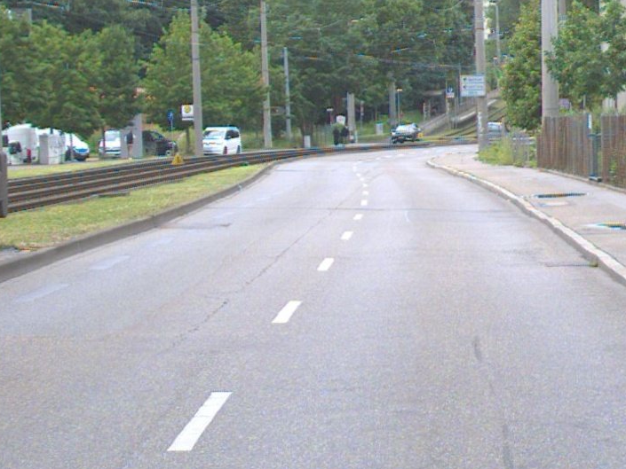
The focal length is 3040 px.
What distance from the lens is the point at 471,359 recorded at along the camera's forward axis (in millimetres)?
19455

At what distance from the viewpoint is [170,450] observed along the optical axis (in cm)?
1428

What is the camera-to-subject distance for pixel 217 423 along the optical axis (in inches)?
616

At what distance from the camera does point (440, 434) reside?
14988mm

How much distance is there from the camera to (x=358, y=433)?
1505cm
